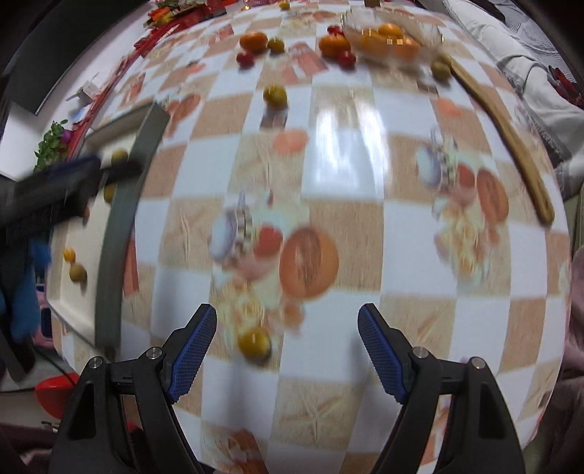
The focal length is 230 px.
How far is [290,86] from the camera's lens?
0.193 metres

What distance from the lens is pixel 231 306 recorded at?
0.163 m

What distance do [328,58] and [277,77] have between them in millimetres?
69

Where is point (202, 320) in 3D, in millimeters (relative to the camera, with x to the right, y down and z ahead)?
(-39, 33, 96)

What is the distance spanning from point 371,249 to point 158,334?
195 mm

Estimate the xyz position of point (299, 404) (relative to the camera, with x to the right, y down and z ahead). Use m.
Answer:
(0.009, 0.116, 0.138)

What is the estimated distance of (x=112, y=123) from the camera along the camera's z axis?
0.221 m

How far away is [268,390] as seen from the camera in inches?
5.68

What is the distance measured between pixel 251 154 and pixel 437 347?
0.712 ft

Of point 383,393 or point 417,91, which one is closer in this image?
point 383,393

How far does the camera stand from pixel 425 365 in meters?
0.061

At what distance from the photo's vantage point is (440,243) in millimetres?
137

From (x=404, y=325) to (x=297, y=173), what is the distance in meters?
0.139

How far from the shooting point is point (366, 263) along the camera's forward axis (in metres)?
0.147

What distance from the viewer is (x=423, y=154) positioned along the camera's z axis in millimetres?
151

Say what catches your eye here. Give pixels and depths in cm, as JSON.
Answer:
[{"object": "checkered tablecloth", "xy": [343, 146], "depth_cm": 16.7}, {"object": "yellow fruit", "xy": [254, 342], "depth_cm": 13.7}]

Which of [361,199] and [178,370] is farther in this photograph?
[361,199]
